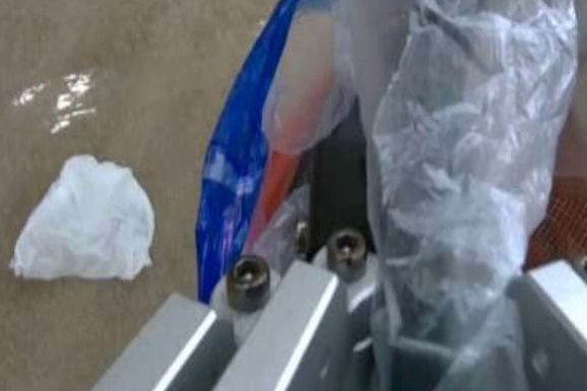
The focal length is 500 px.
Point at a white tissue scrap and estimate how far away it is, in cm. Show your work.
Position in the image: (89, 229)
Edges: (29, 217), (153, 217)
Span in pixels = 153 − 29 = 124 px
Actual span ≈ 10.3 cm
Distance from the camera = focal length × actual span / span in pixels = 500 × 10.3 / 124 = 41.5 cm
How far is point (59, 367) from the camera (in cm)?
40.8
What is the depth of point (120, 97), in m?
0.511
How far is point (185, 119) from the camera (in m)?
0.533
